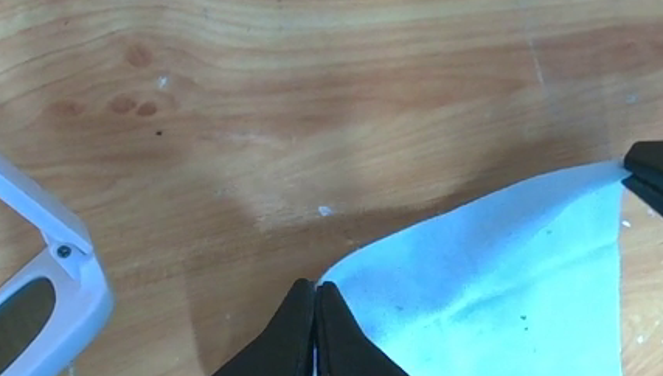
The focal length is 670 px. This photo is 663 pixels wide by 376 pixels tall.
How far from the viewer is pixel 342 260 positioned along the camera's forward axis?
174 mm

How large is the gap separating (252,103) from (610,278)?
0.14 meters

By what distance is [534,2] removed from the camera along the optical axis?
183mm

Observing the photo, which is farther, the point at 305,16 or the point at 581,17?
the point at 581,17

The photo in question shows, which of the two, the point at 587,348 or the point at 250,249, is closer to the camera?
the point at 250,249

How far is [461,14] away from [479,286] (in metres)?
0.08

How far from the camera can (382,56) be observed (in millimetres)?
167

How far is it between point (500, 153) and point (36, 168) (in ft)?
0.39

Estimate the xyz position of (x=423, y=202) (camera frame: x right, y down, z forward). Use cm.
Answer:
(2.5, 0.4, 18.2)

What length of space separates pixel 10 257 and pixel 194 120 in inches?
1.94

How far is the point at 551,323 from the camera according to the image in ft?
0.69

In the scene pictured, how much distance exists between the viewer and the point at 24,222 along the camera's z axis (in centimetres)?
14.0

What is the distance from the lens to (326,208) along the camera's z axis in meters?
0.17

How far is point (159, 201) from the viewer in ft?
0.50

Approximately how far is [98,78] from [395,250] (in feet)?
0.28

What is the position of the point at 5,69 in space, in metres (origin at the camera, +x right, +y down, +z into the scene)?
(-0.065, -0.024, 0.133)

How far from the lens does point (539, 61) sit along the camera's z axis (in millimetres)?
188

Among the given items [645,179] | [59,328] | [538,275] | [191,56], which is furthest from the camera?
[538,275]

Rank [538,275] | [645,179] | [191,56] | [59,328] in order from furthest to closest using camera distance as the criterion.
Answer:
1. [538,275]
2. [645,179]
3. [191,56]
4. [59,328]

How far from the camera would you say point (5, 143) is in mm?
135

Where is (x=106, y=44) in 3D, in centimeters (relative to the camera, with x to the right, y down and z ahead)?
(-4.7, -3.0, 14.0)

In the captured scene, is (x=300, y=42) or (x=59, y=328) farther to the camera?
(x=300, y=42)
